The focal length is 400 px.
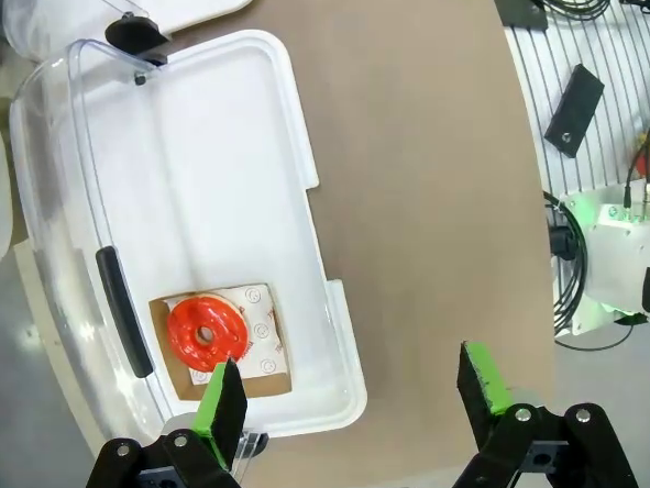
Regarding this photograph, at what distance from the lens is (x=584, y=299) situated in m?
0.55

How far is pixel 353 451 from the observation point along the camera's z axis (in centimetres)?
47.5

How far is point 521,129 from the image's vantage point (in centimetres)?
40.4

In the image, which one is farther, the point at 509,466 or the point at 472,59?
the point at 472,59

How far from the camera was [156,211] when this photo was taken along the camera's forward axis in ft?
1.39

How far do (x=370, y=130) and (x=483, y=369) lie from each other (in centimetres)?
33.5

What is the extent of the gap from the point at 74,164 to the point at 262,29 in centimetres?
26.1

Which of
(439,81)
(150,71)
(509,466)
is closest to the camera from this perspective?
(509,466)

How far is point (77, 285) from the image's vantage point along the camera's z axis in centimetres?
25.9

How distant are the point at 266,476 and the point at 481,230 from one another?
42.9 cm

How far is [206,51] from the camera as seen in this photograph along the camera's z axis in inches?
14.76

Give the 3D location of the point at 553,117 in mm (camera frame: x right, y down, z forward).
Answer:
(356, -197, 529)

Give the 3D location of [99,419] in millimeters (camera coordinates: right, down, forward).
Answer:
(-206, 161, 300)

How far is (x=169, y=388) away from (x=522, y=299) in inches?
17.61

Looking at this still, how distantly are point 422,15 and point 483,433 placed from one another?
1.392 ft

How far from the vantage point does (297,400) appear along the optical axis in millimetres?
442

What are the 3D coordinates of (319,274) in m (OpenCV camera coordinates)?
(-0.006, 0.032, 0.427)

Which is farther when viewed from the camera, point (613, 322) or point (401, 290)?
point (613, 322)

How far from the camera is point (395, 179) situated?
0.42 meters

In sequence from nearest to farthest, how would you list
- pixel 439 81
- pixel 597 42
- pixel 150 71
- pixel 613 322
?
1. pixel 150 71
2. pixel 439 81
3. pixel 597 42
4. pixel 613 322

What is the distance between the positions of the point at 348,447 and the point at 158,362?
266 mm

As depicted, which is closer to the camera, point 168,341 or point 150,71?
point 150,71

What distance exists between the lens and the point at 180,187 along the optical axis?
16.43 inches
